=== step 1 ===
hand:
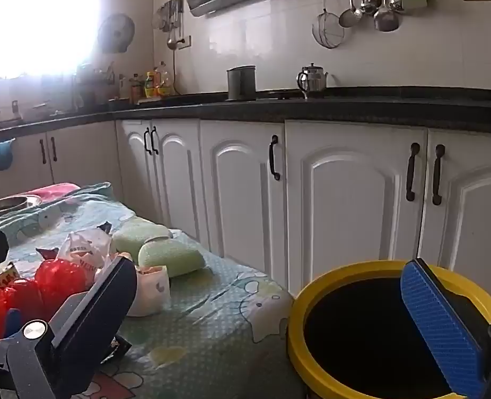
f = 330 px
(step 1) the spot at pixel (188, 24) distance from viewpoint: 1.94 meters.
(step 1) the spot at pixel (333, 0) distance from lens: 1.18 meters.
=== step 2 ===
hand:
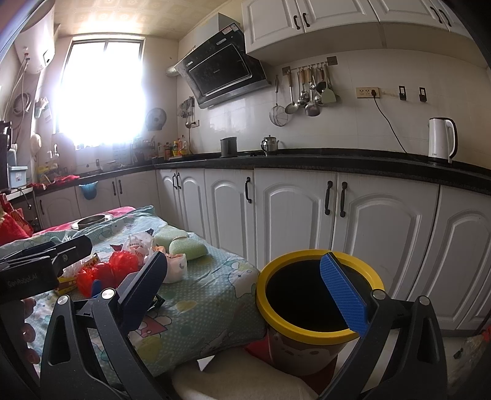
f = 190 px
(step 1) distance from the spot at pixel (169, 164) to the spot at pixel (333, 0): 1.02 meters.
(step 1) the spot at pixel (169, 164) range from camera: 1.38 meters.
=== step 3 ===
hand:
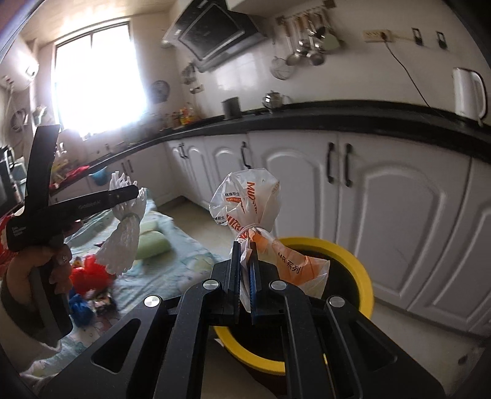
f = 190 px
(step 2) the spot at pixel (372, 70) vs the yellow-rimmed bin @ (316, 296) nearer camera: The yellow-rimmed bin @ (316, 296).
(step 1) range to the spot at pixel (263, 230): 1.04 meters.
